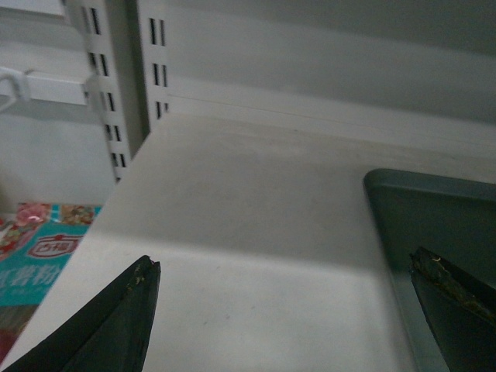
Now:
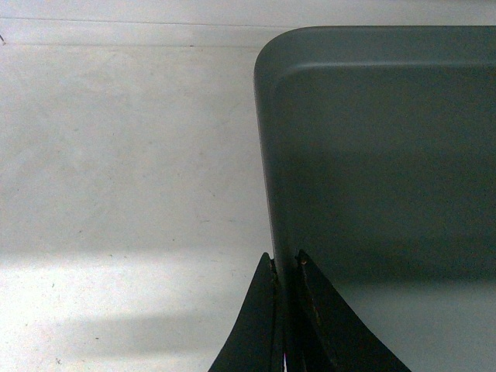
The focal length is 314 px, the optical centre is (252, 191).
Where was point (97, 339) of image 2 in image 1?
[253, 307]
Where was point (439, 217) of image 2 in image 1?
out of view
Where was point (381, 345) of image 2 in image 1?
on the gripper
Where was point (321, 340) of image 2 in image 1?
on the gripper
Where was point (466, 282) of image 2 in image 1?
out of view
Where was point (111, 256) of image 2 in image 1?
[257, 255]
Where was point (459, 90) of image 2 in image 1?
out of view
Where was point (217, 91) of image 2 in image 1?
[318, 161]
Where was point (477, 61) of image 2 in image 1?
out of view
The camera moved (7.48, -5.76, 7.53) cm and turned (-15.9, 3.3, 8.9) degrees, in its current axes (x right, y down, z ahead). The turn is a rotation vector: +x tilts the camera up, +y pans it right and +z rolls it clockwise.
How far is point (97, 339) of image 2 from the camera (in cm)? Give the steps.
Same point in image 1: (253, 307)
Lens distortion: small
Corrected for the turn = (253, 307) rotated by (15.9, -3.3, -8.9) degrees = (246, 215)
Parallax in x = 246 − 97 = 149 px
Pixels from centre = 246 − 252 = -6 px
Depth = (focal length × move right − pixels from centre × move ahead) ÷ parallax = (314 × 7.48 − (-6) × 7.53) ÷ 149 = (2348.72 − (-45.18)) ÷ 149 = 2393.9 ÷ 149 = 16.1 cm
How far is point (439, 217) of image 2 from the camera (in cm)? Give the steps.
Same point in image 1: out of view, so can't triangulate
Depth ≈ 11.6 cm
